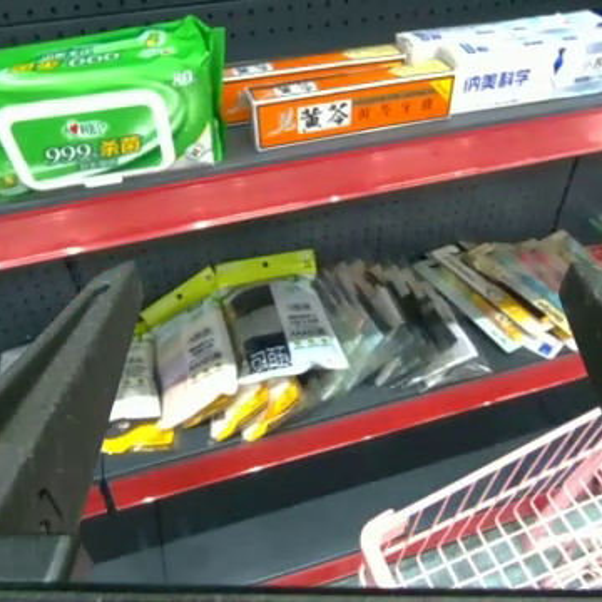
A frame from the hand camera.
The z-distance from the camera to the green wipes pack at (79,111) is 37.6 centimeters.
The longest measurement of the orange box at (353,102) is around 17.8 centimeters.
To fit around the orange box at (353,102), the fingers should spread 4.8 centimeters.
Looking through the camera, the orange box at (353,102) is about 47.0 centimeters away.
